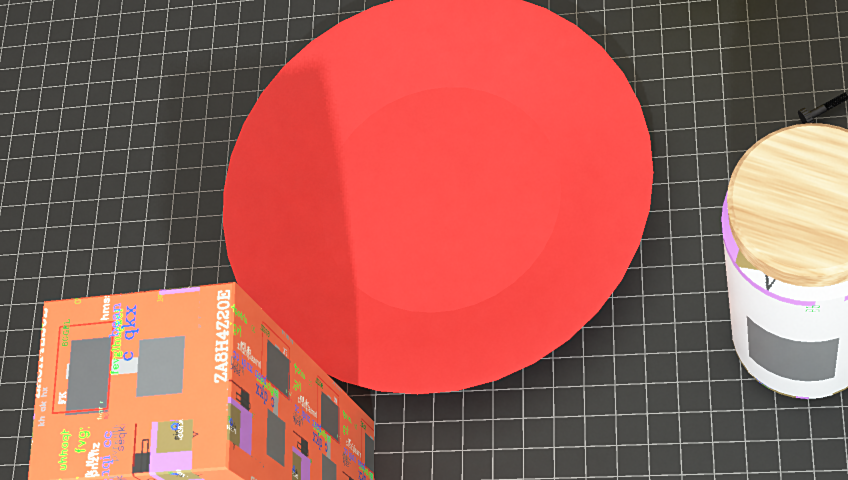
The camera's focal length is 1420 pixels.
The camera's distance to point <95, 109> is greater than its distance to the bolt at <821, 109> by 4.0 inches.
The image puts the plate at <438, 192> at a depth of 27.2 inches.
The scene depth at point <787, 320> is 20.6 inches.
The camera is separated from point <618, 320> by 25.6 inches.
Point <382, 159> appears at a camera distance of 27.7 inches.
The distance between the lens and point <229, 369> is 18.8 inches.
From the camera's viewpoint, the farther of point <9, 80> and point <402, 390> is point <9, 80>.
